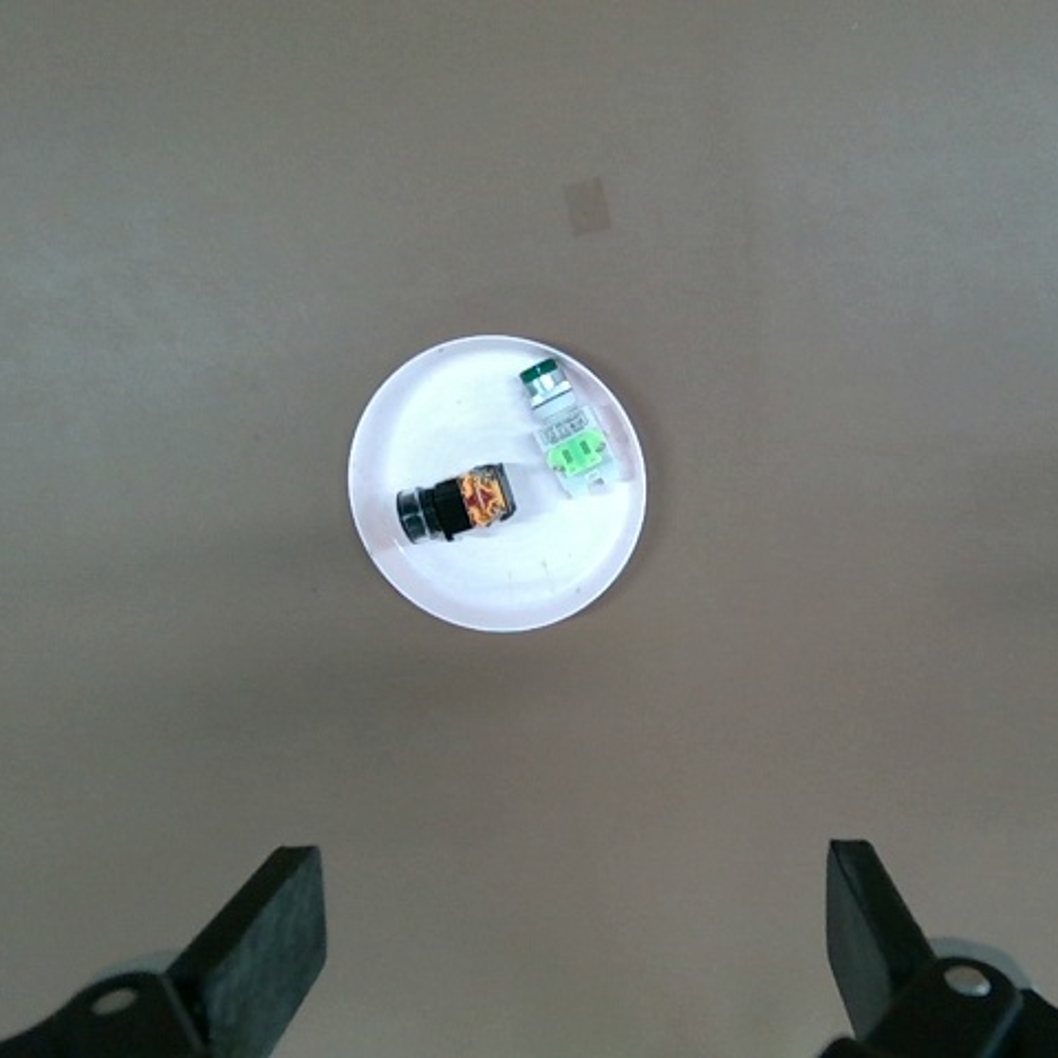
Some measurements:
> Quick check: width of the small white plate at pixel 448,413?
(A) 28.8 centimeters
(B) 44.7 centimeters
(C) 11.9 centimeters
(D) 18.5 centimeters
D
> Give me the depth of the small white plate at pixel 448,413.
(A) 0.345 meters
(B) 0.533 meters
B
